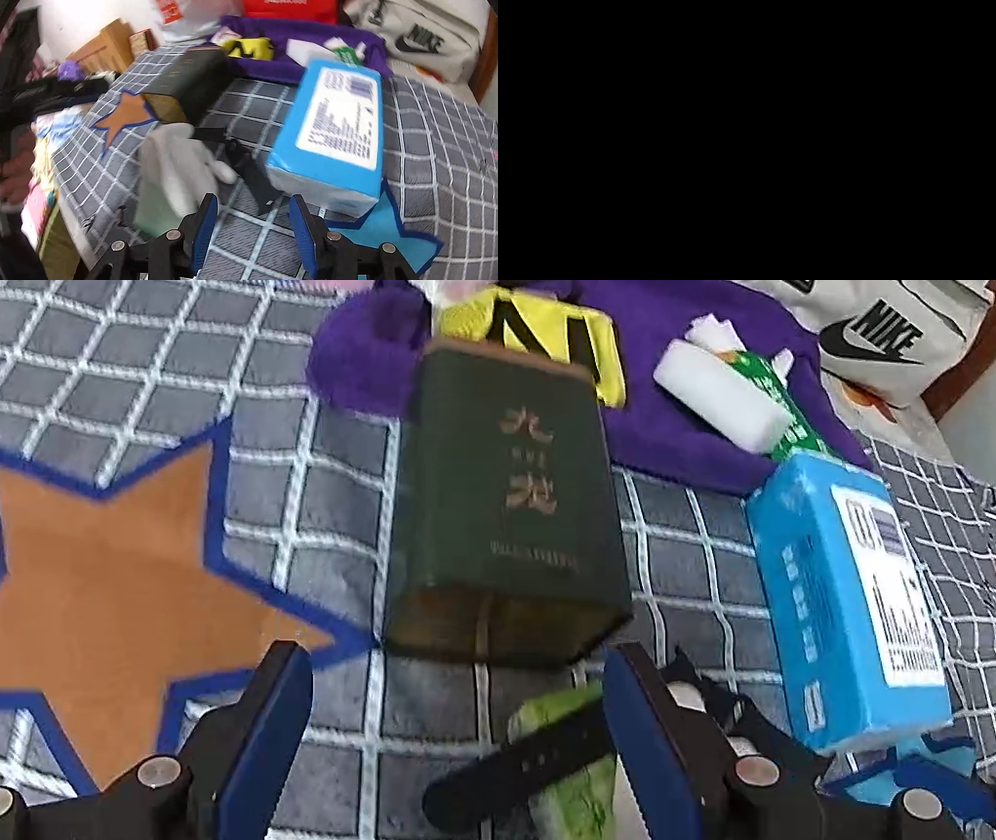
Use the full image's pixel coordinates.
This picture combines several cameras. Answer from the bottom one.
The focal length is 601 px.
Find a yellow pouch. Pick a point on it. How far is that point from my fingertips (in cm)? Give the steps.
Where the fingertips would meet: pixel (455, 657), depth ≈ 13.1 cm
Yellow pouch: pixel (546, 336), depth ≈ 33.3 cm
Forward = object depth - fingertip depth = 33.3 - 13.1 = 20.2 cm
Right of the fingertips ≈ 5.2 cm
Down from the fingertips ≈ -12.9 cm
Total distance = sqrt(forward^2 + right^2 + down^2) = sqrt(20.2^2 + 5.2^2 + (-12.9)^2) = 24.5 cm
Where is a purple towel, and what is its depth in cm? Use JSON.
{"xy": [672, 312], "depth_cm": 43.4}
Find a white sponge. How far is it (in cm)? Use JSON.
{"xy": [713, 395], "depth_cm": 32.8}
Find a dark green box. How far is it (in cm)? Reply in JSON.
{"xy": [507, 508], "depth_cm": 20.2}
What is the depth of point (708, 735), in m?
0.081
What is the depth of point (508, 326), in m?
0.330
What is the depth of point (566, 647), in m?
0.221
